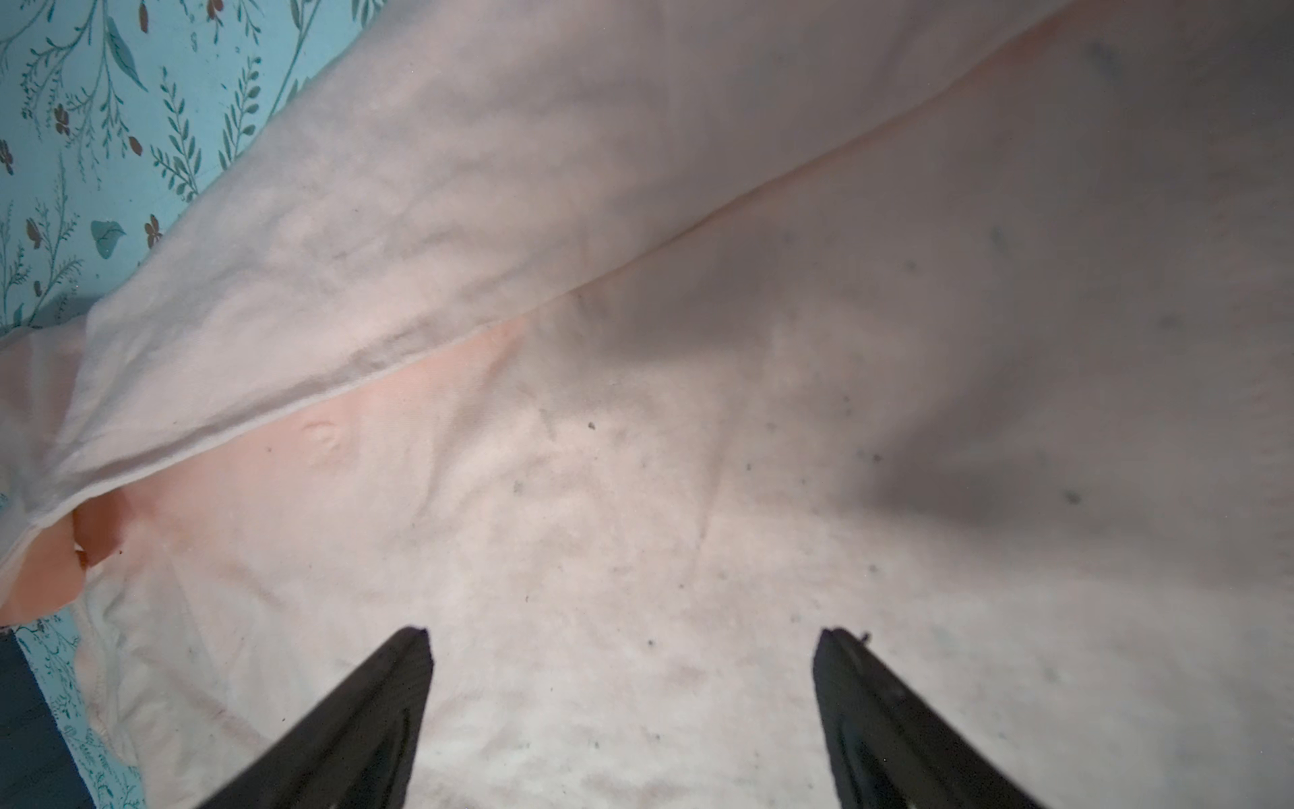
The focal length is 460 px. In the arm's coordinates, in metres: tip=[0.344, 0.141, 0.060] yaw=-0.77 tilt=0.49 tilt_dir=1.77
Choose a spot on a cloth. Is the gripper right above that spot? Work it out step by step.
Cloth: at (914, 408)
Where the gripper would land: (684, 542)
Offset right in the image ≈ 0.055 m
Offset up in the image ≈ 0.044 m
Image right, in the arm's axes = (cos(yaw), sin(yaw)) = (cos(-0.77), sin(-0.77)) = (0.718, -0.696)
Image up, in the arm's axes = (-sin(yaw), cos(yaw)) = (0.696, 0.718)
Move = offset right · image right + offset up · image up = 0.055 · (0.718, -0.696) + 0.044 · (0.696, 0.718) = (0.070, -0.007) m
Target = tip + move = (0.344, 0.141) + (0.070, -0.007) = (0.414, 0.134) m
Distance to move = √(0.070² + (-0.007)²) = 0.070 m
Lined up (within 0.02 m)? 0.070 ≥ 0.02, so no
